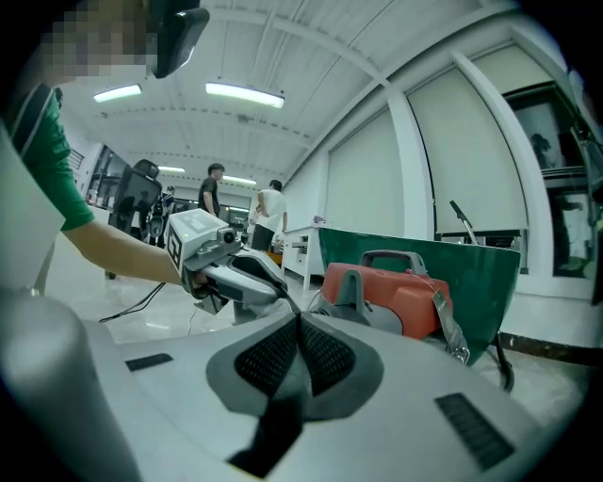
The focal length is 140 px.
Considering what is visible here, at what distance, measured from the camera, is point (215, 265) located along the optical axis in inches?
6.94

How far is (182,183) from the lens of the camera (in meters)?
4.307

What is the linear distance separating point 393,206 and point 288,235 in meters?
1.523

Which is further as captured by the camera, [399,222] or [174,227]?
[399,222]

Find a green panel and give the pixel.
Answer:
(471, 274)

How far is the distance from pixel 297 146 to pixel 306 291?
317.8 centimetres

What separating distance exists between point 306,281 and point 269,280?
1484 mm

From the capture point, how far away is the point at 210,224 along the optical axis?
20.5 centimetres

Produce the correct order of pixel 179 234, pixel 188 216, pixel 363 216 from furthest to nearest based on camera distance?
pixel 363 216 → pixel 188 216 → pixel 179 234

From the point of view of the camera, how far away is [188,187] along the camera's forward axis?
14.565ft

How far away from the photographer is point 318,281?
6.976 feet

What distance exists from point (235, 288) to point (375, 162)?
210.7 cm

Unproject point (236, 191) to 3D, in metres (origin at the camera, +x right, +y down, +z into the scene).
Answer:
(-2.358, -1.916, 4.755)

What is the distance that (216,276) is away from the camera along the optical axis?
0.159m

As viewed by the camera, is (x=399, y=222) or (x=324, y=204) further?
(x=324, y=204)

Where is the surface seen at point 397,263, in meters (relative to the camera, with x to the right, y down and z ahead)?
(0.381, 0.076, 0.504)

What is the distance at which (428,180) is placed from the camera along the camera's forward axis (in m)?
0.955

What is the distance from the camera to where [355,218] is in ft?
6.085
